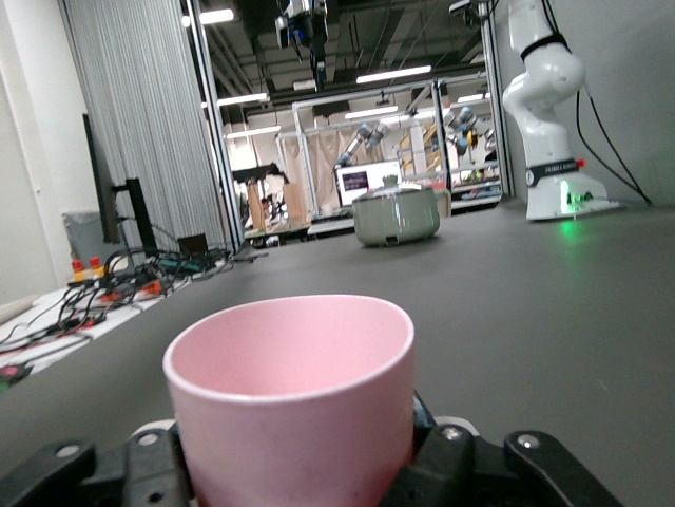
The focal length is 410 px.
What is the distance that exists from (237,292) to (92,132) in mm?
588

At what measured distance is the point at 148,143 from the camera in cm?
277.0

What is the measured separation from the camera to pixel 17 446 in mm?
314

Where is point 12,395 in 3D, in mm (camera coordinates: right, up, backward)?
(-349, -146, -431)

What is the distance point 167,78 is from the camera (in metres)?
2.73

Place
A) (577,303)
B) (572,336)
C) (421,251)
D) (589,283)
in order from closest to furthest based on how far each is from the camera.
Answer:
(572,336) < (577,303) < (589,283) < (421,251)

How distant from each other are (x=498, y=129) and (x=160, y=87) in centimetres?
222.7

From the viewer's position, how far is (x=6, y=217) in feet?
7.40

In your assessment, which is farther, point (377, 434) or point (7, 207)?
point (7, 207)

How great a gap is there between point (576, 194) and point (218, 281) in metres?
0.92

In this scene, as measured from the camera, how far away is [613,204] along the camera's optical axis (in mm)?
1029

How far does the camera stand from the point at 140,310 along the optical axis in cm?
84.1

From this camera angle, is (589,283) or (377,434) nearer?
(377,434)

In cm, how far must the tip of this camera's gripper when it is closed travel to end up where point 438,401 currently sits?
13.7

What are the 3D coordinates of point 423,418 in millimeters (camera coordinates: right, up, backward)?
(25, -49, -124)

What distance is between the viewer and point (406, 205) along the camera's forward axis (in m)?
1.09

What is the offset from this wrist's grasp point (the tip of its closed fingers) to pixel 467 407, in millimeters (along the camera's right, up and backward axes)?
(91, -33, -95)

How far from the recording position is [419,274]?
2.255ft

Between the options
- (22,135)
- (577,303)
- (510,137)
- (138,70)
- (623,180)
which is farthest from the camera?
(138,70)

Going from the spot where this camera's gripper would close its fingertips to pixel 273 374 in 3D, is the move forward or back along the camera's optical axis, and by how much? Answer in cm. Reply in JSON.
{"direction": "back", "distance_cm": 2.0}

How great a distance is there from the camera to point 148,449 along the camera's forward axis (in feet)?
0.35

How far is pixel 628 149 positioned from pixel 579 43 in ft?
1.10

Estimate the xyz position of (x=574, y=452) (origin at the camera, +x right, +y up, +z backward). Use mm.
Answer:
(116, -97, -202)

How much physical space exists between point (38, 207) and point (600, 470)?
9.088ft

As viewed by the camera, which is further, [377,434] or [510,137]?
[510,137]

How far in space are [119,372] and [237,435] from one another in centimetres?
43.0

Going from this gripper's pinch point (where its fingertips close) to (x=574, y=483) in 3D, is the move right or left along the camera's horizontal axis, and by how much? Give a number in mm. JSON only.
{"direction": "right", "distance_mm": 63}
